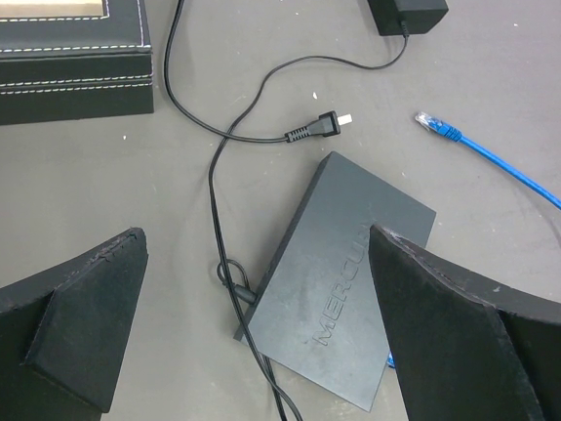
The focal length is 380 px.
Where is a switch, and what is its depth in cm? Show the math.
Location: (346, 274)
Opposite edges: (300, 374), (395, 188)
Size in the image = sqrt((395 - 300)^2 + (374 - 188)^2) = 209 px
Real size ≈ 15.6 cm
Distance from the camera = focal length * real size / size in the image = 380 * 15.6 / 209 = 28.4 cm
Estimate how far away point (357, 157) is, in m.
0.33
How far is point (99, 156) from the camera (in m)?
0.29
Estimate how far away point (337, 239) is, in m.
0.28
